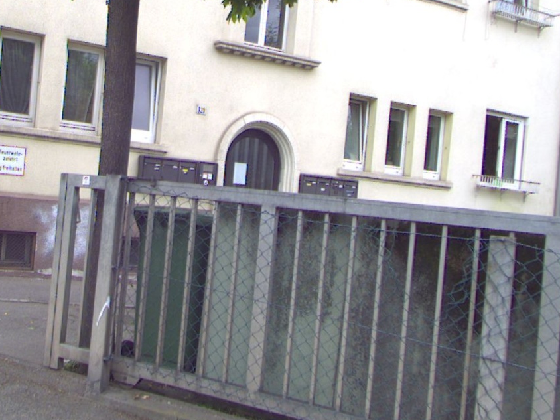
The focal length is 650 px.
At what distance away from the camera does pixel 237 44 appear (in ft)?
30.1

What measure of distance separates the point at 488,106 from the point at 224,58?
5.44 meters

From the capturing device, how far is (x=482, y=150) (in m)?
12.4

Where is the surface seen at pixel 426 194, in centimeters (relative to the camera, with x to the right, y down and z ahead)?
(240, -26, 1168)

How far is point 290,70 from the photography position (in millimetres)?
9867

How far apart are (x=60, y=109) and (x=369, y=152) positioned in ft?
17.0

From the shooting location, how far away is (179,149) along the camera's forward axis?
8884 millimetres

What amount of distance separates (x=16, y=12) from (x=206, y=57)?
2681 millimetres

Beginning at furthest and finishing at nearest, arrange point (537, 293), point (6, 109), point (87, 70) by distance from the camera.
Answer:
point (87, 70) > point (6, 109) > point (537, 293)

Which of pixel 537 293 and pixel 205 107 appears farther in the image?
pixel 205 107

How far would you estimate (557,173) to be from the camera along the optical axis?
13.6 m

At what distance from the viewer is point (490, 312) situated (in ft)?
10.7

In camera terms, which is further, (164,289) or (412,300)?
(164,289)

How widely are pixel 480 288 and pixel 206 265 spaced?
1.57m

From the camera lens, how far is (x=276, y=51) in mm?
9912

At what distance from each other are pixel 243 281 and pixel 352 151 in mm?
7775

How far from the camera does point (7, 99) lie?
770cm

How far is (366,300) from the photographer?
3490mm

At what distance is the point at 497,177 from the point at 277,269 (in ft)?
37.9

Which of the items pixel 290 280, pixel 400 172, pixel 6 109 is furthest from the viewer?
pixel 400 172

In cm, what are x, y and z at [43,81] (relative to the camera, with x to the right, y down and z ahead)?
(-292, -154, 772)

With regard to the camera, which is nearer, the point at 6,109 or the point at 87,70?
the point at 6,109

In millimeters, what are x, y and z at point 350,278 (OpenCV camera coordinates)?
(336, 329, 3445)
